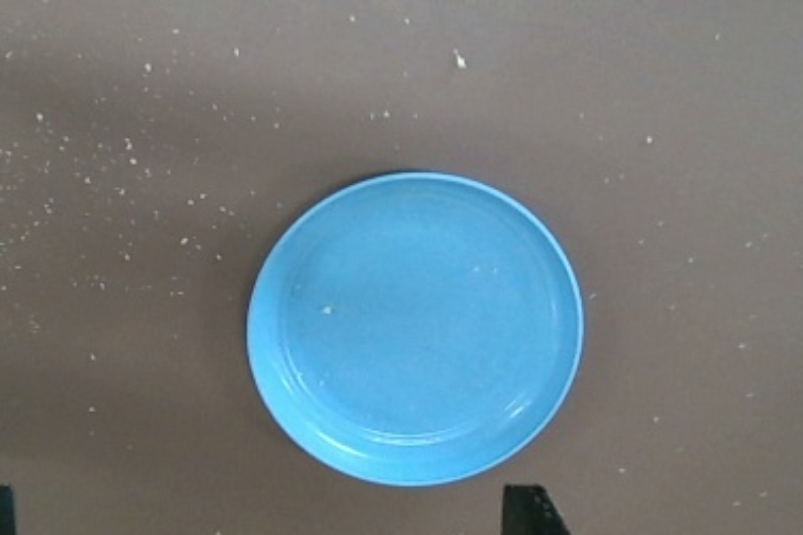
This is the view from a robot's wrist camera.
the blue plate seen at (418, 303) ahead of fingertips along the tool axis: 335 mm
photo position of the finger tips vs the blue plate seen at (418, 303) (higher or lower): lower
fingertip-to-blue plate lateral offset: 73 mm to the right
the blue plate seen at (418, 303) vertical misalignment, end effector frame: 36 mm down
